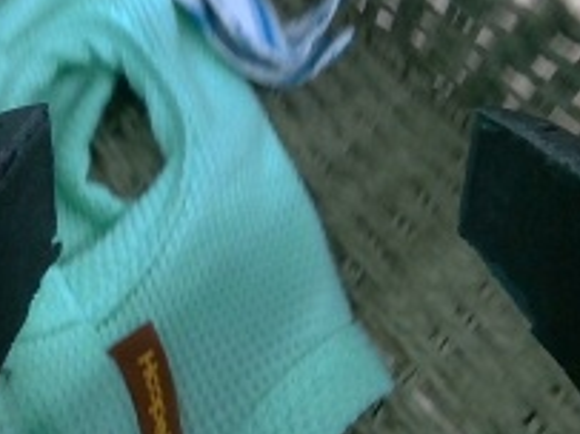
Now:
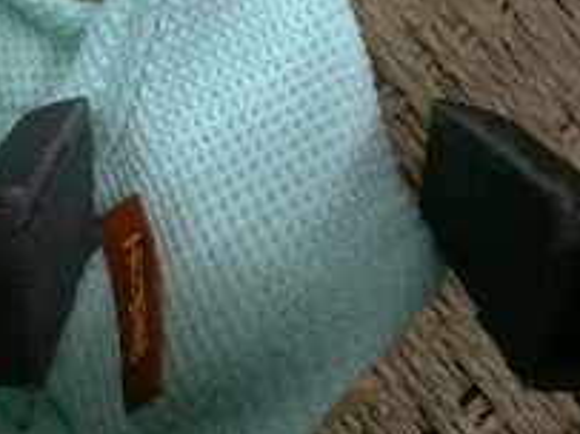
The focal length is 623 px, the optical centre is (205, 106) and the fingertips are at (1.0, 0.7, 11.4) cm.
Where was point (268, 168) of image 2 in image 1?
[253, 304]
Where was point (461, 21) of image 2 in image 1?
[396, 211]
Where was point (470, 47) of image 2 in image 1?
[404, 230]
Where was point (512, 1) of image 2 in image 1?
[431, 196]
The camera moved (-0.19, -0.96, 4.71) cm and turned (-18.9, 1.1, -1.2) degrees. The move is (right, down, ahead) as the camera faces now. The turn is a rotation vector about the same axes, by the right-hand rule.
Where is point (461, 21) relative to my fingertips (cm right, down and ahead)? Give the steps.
Match in image 1: (396, 211)
Lens distortion: small
Without the rotation = (396, 211) rotated by (18.9, -1.1, 1.2) degrees = (383, 7)
Disparity in x = 383 - 461 = -78 px
Pixels from centre = 383 - 205 = 178 px
Depth = (focal length * move right - pixels from centre * move ahead) / disparity = (623 * (-0.19) - 178 * 4.71) / (-78) = (-118.37 - 838.38) / (-78) = -956.75 / (-78) = 12.3 cm
Right of the camera = (x - centre x) * depth / focal length = (461 - 205) * 12.3 / 623 = 5.1 cm
Down from the camera = (y - centre y) * depth / focal length = (21 - 106) * 12.3 / 623 = -1.7 cm
Offset = (right, down, depth) - fingertips = (5.1, -1.7, 12.3) - (1.0, 0.7, 11.4) = (4.1, -2.4, 0.9) cm
Between the fingers? no
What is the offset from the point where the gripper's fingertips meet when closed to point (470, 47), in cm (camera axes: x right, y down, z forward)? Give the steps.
Match in image 1: (404, 230)
Lens distortion: small
Without the rotation = (404, 230) rotated by (18.9, -1.1, 1.2) degrees = (388, 26)
Disparity in x = 388 - 470 = -82 px
Pixels from centre = 388 - 205 = 183 px
Depth = (focal length * move right - pixels from centre * move ahead) / disparity = (623 * (-0.19) - 183 * 4.71) / (-82) = (-118.37 - 861.93) / (-82) = -980.3 / (-82) = 12.0 cm
Right of the camera = (x - centre x) * depth / focal length = (470 - 205) * 12.0 / 623 = 5.1 cm
Down from the camera = (y - centre y) * depth / focal length = (47 - 106) * 12.0 / 623 = -1.1 cm
Offset = (right, down, depth) - fingertips = (5.1, -1.1, 12.0) - (1.0, 0.7, 11.4) = (4.1, -1.8, 0.6) cm
Between the fingers? maybe
